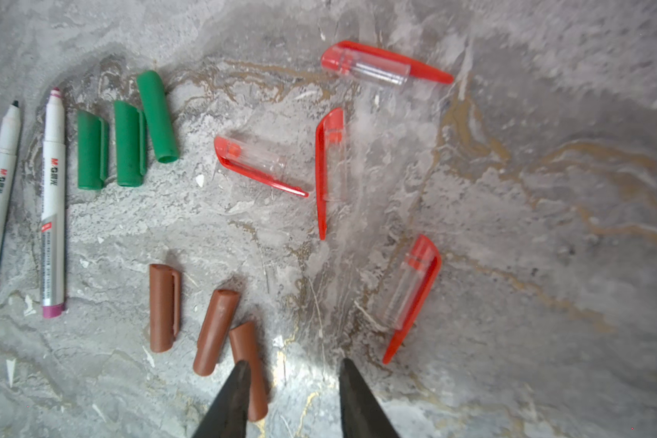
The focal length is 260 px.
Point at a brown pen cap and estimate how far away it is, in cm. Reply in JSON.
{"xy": [224, 299], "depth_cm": 12.3}
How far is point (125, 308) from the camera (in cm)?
15.3
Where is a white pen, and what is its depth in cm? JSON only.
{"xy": [52, 162], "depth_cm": 15.7}
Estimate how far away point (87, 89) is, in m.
0.159
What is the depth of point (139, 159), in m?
0.143
